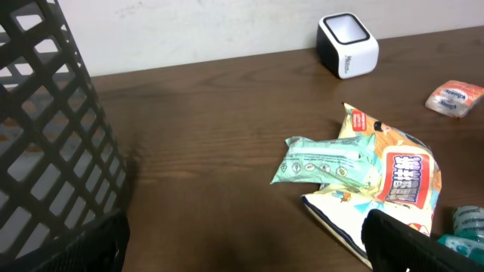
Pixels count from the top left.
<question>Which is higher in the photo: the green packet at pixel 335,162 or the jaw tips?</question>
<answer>The green packet at pixel 335,162.</answer>
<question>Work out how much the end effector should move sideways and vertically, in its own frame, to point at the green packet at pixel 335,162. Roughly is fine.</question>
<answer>Right by 11cm, down by 8cm.</answer>
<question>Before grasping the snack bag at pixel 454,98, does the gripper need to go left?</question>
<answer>No.</answer>
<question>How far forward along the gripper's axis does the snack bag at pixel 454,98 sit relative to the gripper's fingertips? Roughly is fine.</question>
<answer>29cm.</answer>
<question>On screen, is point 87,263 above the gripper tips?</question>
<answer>No.</answer>
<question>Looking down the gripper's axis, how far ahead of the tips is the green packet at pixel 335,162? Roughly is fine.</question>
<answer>17cm.</answer>
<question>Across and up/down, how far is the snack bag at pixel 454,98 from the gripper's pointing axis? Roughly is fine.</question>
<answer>Right by 32cm, down by 4cm.</answer>
